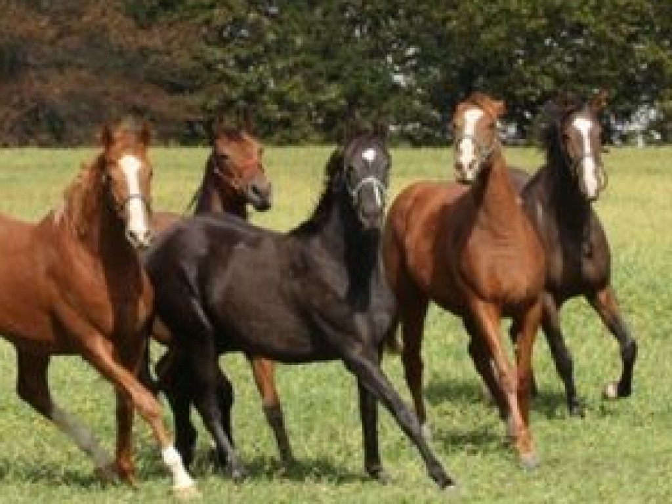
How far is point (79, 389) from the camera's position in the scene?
25.5 meters

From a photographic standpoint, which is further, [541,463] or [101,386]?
[101,386]

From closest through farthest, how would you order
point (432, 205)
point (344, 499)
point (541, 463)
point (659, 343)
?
point (344, 499) < point (541, 463) < point (432, 205) < point (659, 343)

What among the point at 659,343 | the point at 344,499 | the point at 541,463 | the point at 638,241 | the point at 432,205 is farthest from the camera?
the point at 638,241

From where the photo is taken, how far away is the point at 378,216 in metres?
16.8

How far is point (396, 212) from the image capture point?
2427cm

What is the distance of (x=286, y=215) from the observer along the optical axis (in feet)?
184

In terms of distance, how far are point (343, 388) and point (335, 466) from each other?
6.39 m

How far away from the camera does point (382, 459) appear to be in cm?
1952

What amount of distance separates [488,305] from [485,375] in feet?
9.22

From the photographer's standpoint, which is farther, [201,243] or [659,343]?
[659,343]

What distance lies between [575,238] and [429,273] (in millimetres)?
1936

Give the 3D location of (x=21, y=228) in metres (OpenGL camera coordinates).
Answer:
(-1.85, 0.14, -18.28)

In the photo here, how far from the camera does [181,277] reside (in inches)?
727

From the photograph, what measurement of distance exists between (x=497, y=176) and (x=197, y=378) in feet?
9.41

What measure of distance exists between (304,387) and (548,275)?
2.88 m

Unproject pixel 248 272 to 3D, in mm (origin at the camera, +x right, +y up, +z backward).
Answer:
(-510, -116, -18062)

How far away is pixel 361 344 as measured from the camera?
681 inches

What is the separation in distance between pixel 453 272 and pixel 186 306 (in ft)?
10.4

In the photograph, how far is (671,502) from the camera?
16.3m

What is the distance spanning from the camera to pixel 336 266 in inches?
690

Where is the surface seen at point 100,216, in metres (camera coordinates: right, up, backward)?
(-1.30, 0.19, -17.11)

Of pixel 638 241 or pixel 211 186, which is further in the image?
pixel 638 241
